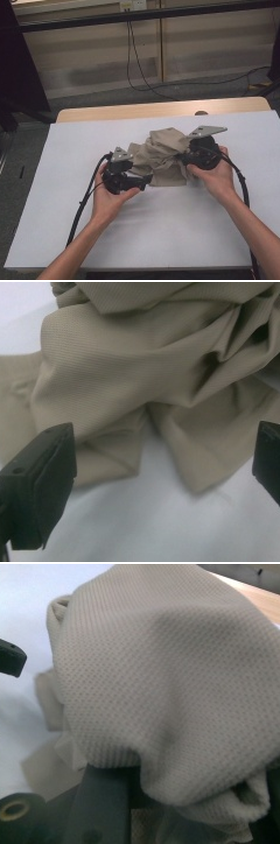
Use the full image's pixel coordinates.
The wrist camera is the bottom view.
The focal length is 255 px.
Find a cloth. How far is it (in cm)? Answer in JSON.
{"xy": [188, 698], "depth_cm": 6.7}
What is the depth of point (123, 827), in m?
0.05
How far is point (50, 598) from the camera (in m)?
0.33
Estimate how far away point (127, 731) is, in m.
0.06
